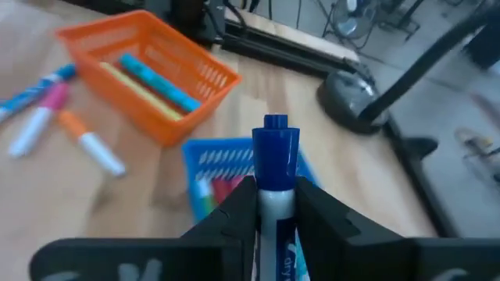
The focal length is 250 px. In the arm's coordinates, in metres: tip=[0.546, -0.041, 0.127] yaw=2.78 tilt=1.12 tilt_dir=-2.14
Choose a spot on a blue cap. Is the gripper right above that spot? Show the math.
Blue cap: pixel (275, 152)
Where the gripper would land: (276, 185)
Error right in the image ≈ -0.012 m
Error up in the image ≈ -0.002 m
Image right, in the arm's axes = (cos(yaw), sin(yaw)) = (cos(2.78), sin(2.78)) = (-0.935, 0.354)
Image up, in the arm's axes = (-sin(yaw), cos(yaw)) = (-0.354, -0.935)
Move = error right × image right + error up × image up = -0.012 × (-0.935, 0.354) + (-0.002) × (-0.354, -0.935) = (0.012, -0.002) m
Goal = tip + move = (0.546, -0.041) + (0.012, -0.002) = (0.558, -0.043) m
Distance to move = √(0.012² + (-0.002)²) = 0.012 m
Lined up (within 0.02 m)? 0.012 < 0.02, so yes
